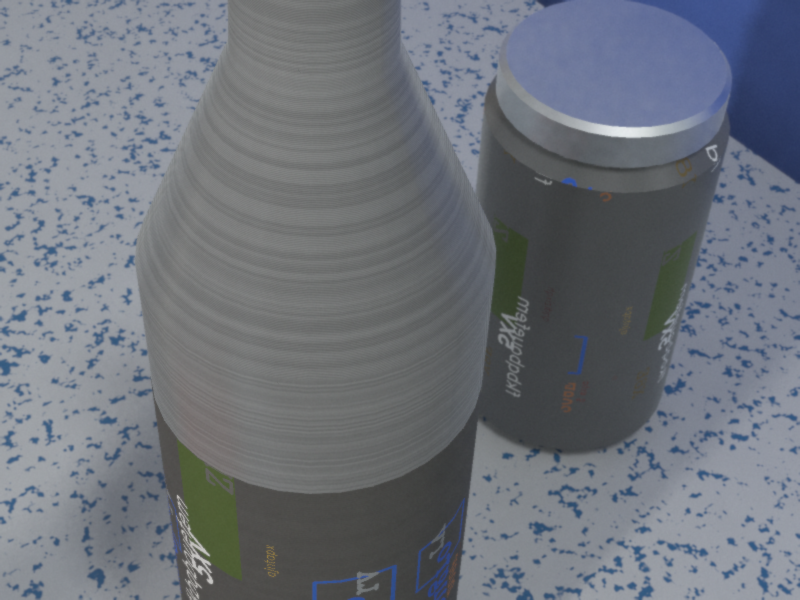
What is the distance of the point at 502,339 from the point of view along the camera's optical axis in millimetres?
460

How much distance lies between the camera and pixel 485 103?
427 millimetres

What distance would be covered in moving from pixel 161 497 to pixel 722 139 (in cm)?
22.1

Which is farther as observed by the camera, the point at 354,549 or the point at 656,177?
the point at 656,177

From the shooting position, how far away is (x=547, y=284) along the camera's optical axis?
0.431 meters

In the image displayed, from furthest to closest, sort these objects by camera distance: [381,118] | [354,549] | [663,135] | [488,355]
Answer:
[488,355] → [663,135] → [354,549] → [381,118]

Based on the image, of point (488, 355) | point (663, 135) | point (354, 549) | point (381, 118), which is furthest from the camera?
point (488, 355)

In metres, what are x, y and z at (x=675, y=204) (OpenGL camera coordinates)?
(0.082, 0.028, -0.409)

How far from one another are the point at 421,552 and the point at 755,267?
29.0 centimetres

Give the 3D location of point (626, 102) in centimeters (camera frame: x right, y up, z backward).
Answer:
(6.6, 5.7, -39.7)

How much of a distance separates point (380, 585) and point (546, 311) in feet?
0.476

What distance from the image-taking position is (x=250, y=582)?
317 mm

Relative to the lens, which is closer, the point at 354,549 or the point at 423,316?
the point at 423,316

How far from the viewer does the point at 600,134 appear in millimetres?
389

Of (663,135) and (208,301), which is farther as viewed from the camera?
(663,135)

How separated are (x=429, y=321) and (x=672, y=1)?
43.4 cm

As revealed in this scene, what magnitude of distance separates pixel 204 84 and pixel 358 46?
1.350 feet

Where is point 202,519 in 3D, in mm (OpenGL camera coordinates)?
(-45, -50, -311)

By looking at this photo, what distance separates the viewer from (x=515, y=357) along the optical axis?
0.461 m

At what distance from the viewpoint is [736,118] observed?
654 mm

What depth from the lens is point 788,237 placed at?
0.576 m

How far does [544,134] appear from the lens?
0.399 meters

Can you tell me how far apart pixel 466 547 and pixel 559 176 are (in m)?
0.135
